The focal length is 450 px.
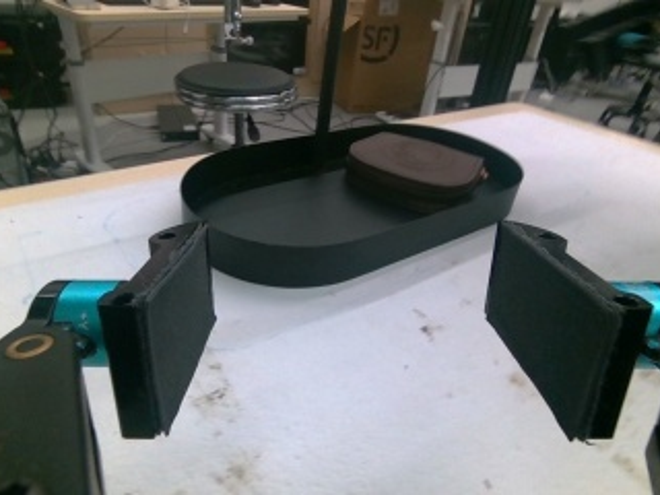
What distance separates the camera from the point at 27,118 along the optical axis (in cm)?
205.9

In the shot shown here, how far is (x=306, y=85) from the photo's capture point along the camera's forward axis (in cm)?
288.0

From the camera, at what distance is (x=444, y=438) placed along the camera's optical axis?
195 millimetres

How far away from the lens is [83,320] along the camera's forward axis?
0.254 feet

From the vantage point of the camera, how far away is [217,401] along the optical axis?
19.8 centimetres

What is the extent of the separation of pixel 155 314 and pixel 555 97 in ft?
13.303

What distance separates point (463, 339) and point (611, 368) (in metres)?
0.179

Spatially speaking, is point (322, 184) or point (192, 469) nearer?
point (192, 469)

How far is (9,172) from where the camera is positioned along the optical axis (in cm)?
132.1

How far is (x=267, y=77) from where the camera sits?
116.5cm

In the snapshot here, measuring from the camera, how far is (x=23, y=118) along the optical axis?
2052 millimetres

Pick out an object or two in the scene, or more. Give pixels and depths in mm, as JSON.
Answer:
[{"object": "black oval tray", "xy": [308, 219], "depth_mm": 337}, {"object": "brown leather pouch", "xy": [415, 170], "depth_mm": 363}]

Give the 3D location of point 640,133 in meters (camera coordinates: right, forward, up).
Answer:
(1.967, 2.901, 0.727)

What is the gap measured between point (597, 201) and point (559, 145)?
156 millimetres

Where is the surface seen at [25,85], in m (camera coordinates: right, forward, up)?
(-1.487, 2.113, 0.792)

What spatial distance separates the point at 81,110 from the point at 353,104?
5.141 ft

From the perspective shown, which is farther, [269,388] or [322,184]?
[322,184]

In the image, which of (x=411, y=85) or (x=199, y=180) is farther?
(x=411, y=85)
